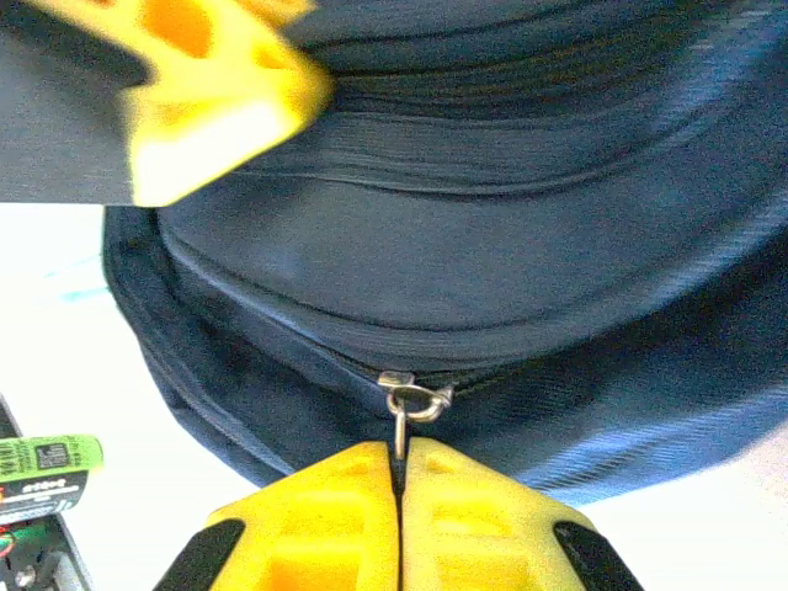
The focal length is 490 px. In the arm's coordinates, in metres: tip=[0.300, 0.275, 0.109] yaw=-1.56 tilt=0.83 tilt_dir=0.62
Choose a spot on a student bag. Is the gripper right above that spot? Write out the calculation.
Student bag: at (493, 272)
Where the gripper would land: (540, 431)
Error right in the picture ≈ 0.018 m (measured in the arm's xy plane; from this camera angle, the point appears left of the landing spot)
Error up in the picture ≈ 0.038 m
Picture right, in the arm's axes = (cos(yaw), sin(yaw)) = (cos(-1.56), sin(-1.56)) = (0.011, -1.000)
Picture up, in the arm's axes = (-sin(yaw), cos(yaw)) = (1.000, 0.011)
Move = error right × picture right + error up × picture up = 0.018 × (0.011, -1.000) + 0.038 × (1.000, 0.011) = (0.038, -0.018) m
New position = tip + move = (0.300, 0.275) + (0.038, -0.018) = (0.338, 0.257) m
Length of the move = √(0.038² + (-0.018)²) = 0.042 m
Lined up (within 0.02 m)? 0.042 ≥ 0.02, so no
